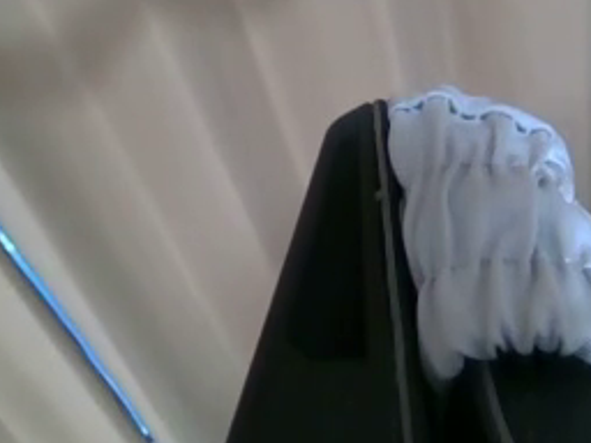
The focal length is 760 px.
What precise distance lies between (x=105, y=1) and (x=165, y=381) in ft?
1.399

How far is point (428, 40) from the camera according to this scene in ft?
2.371

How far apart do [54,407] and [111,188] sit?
9.75 inches

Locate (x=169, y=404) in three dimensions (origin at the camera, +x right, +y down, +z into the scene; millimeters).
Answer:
(-137, 197, 844)

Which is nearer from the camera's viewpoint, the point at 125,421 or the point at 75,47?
the point at 75,47

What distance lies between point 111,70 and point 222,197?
0.517 feet

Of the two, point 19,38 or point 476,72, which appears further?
point 476,72

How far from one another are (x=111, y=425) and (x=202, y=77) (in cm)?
39.8

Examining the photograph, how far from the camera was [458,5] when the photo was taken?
73.2 cm

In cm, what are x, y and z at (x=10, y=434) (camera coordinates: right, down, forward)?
(-31.1, 23.0, 85.7)

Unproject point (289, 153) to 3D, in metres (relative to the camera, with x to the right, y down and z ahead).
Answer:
(-0.007, -0.073, 0.775)

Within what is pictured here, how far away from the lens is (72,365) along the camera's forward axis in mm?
742

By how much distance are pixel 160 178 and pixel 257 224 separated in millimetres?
103

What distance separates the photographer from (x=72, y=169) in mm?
660

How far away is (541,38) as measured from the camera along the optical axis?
0.765m

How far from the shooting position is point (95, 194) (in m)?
0.691

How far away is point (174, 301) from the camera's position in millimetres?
812

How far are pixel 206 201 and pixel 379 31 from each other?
22.6cm

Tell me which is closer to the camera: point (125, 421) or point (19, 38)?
point (19, 38)

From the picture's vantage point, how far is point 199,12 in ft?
2.006

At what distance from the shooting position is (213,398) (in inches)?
35.88
